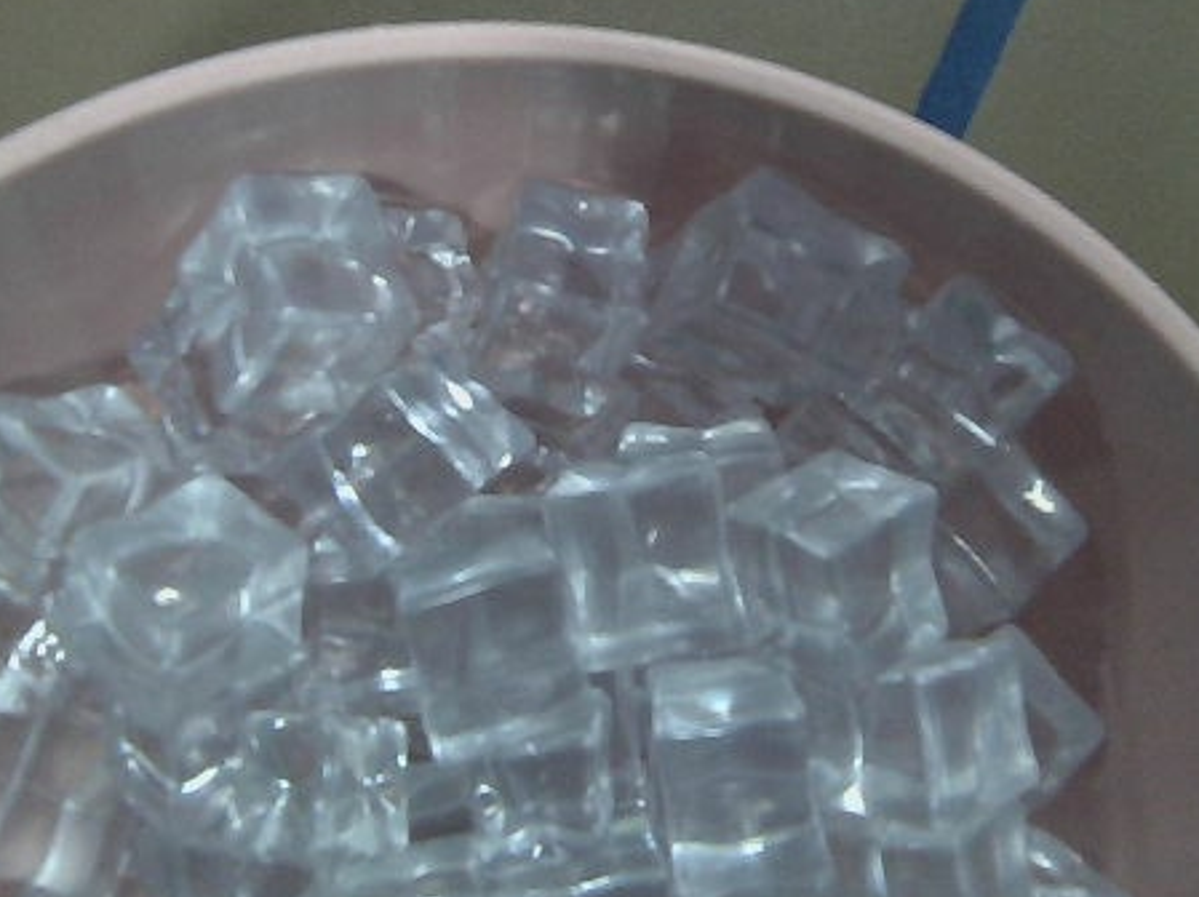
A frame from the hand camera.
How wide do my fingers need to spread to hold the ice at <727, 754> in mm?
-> 19 millimetres
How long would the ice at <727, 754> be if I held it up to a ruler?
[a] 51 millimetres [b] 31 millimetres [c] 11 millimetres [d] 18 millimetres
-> b
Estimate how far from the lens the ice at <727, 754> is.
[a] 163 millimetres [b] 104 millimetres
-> a
